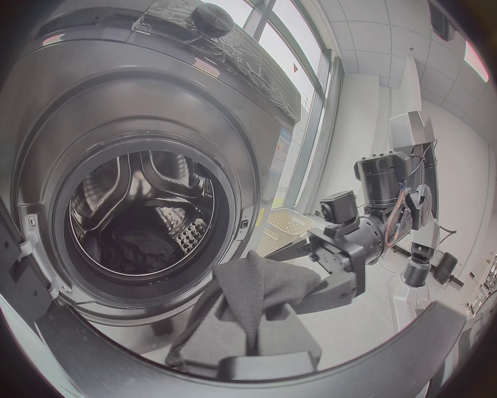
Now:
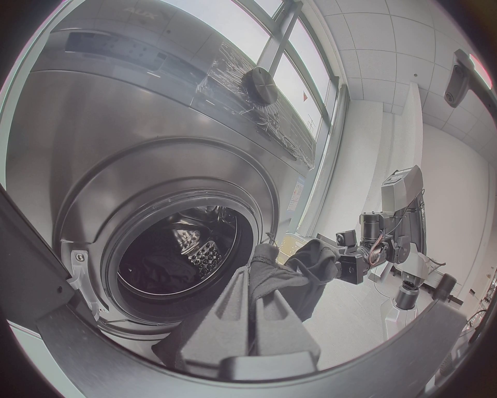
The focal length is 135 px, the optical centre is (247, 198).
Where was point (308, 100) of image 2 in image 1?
[299, 71]
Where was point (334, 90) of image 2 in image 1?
[327, 63]
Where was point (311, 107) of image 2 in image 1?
[303, 78]
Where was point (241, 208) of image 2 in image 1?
[205, 160]
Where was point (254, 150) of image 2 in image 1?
[210, 84]
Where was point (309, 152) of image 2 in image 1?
[292, 101]
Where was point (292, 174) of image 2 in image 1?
[271, 123]
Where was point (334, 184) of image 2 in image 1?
[331, 158]
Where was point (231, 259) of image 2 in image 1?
[211, 232]
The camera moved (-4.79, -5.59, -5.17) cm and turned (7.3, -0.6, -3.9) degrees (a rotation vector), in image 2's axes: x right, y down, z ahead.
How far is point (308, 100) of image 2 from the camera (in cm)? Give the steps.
Match in image 1: (299, 71)
Lens distortion: too large to triangulate
Depth by eye ≈ 138.6 cm
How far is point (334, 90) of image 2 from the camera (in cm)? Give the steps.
Match in image 1: (327, 63)
Lens distortion: too large to triangulate
Depth by eye ≈ 166.7 cm
